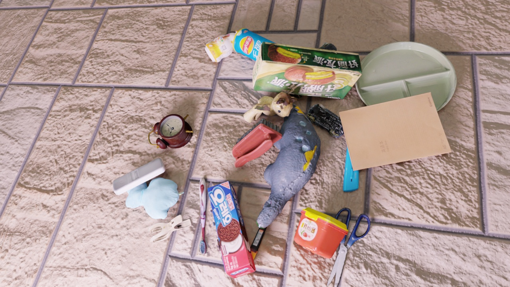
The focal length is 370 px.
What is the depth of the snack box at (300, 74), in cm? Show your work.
Opposite edges: (254, 64), (360, 77)
Actual size across the view ~ 25.4 cm
Size in the image = sqrt((360 - 254)**2 + (77 - 64)**2) = 107 px
Distance from the camera = focal length * actual size / size in the image = 370 * 25.4 / 107 = 87.8 cm
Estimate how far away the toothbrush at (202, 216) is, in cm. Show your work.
Opposite edges: (203, 177), (203, 254)
Actual size across the view ~ 18.2 cm
Size in the image = 254 - 177 = 77 px
Distance from the camera = focal length * actual size / size in the image = 370 * 18.2 / 77 = 87.5 cm
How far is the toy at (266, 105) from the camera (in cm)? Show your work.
Opposite edges: (244, 113), (295, 100)
Actual size across the view ~ 12.9 cm
Size in the image = sqrt((295 - 244)**2 + (113 - 100)**2) = 53 px
Distance from the camera = focal length * actual size / size in the image = 370 * 12.9 / 53 = 90.1 cm
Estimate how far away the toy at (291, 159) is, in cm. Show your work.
Opposite edges: (299, 108), (259, 228)
Actual size across the view ~ 29.3 cm
Size in the image = sqrt((299 - 259)**2 + (228 - 108)**2) = 126 px
Distance from the camera = focal length * actual size / size in the image = 370 * 29.3 / 126 = 86.0 cm
